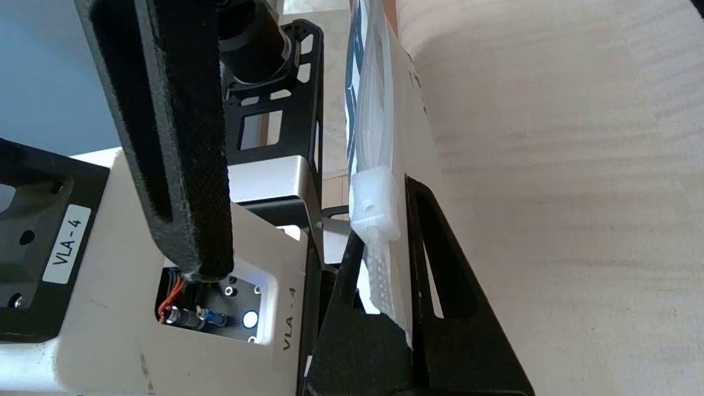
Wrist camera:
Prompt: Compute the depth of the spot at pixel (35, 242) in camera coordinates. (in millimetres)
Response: About 207 millimetres

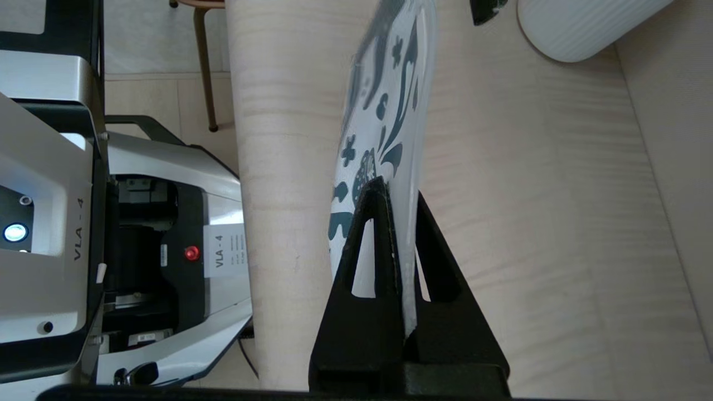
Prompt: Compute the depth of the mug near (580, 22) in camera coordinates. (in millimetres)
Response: About 286 millimetres

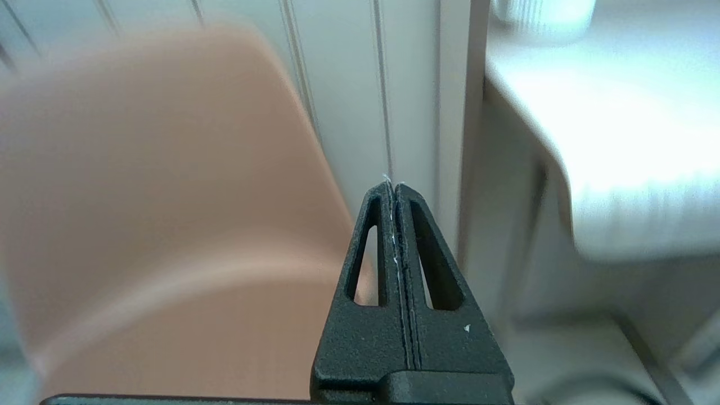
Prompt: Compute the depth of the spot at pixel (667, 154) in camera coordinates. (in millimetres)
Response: About 249 millimetres

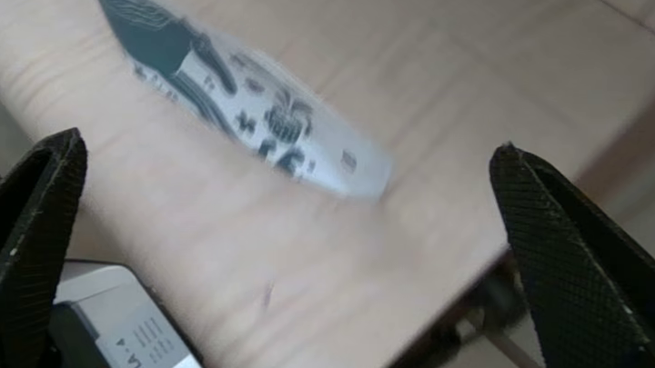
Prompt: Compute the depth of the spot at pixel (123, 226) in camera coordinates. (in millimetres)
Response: About 343 millimetres

